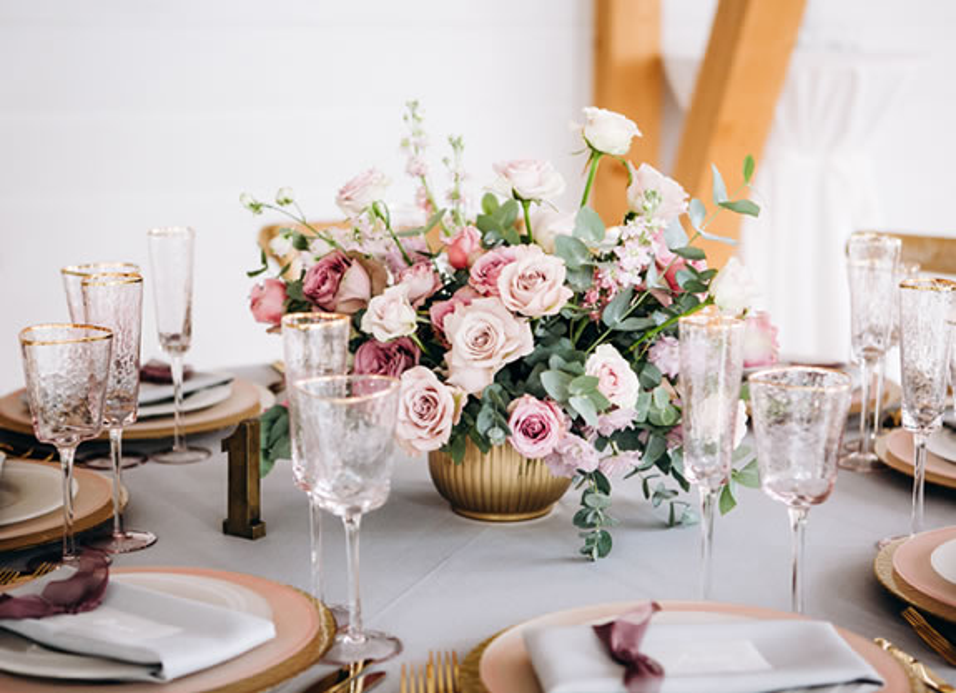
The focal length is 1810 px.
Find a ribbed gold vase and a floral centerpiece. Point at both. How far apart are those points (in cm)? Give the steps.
Ribbed gold vase: pixel (496, 484), depth ~ 161.6 cm
Floral centerpiece: pixel (522, 313), depth ~ 152.0 cm
Difference in the image plane ~ 15.3 cm
Depth difference = 161.6 - 152.0 = 9.6 cm
Total distance = sqrt(difference in the image plane**2 + depth difference**2) = sqrt(15.3**2 + 9.6**2) = 18.1 cm
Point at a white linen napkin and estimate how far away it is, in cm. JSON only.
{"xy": [707, 657], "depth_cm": 124.3}
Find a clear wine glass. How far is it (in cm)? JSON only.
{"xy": [306, 363], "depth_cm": 140.0}
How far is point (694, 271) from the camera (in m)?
1.58
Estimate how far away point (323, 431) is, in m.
1.29
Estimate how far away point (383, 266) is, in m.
1.63
